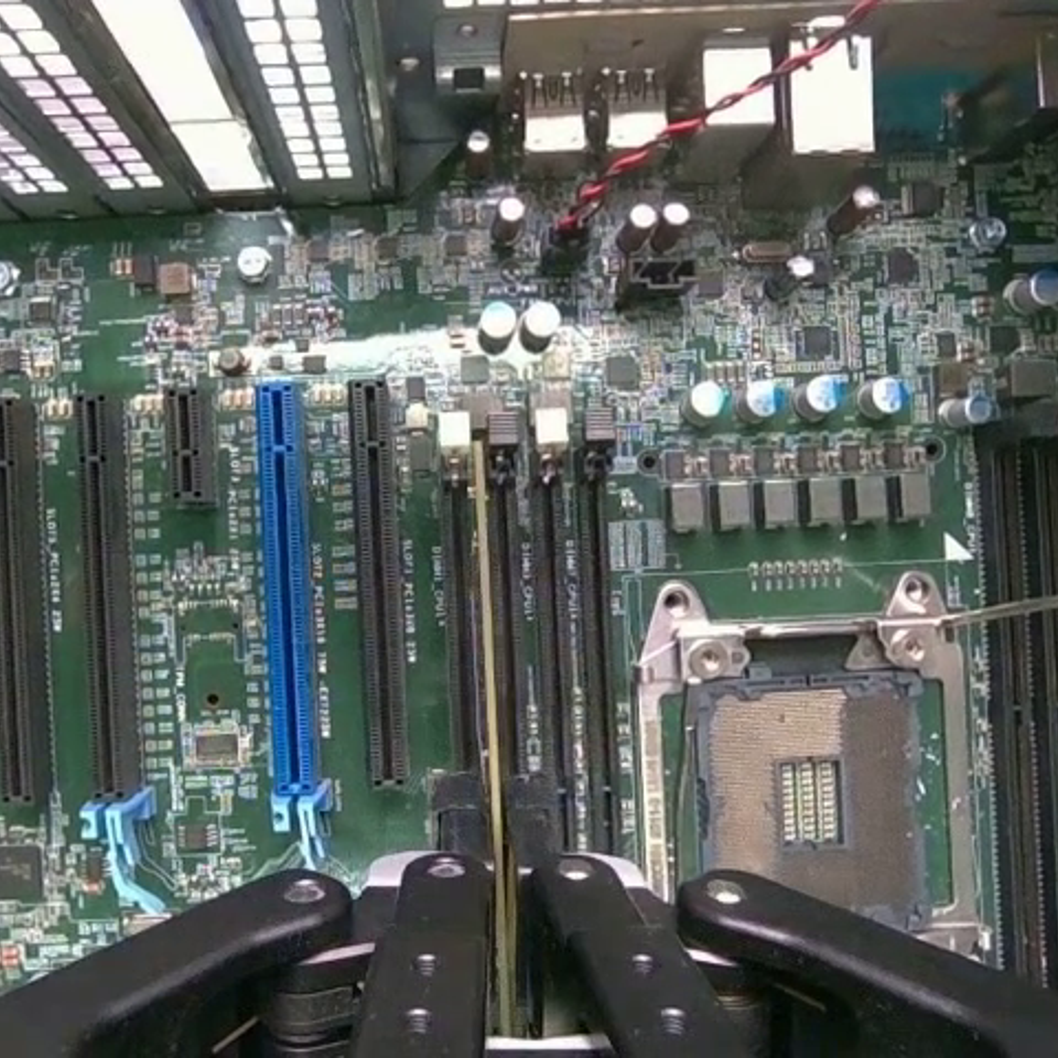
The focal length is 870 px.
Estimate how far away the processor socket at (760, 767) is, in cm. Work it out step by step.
Physical span ≈ 7.8 cm
Opposite edges: (638, 772), (973, 760)
Span in pixels = √((973 − 638)² + (772 − 760)²) = 335 px
Distance from the camera = focal length × physical span / span in pixels = 870 × 7.8 / 335 = 20.3 cm
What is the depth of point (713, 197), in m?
0.202
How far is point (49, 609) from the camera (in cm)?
19.8
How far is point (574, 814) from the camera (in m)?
0.197
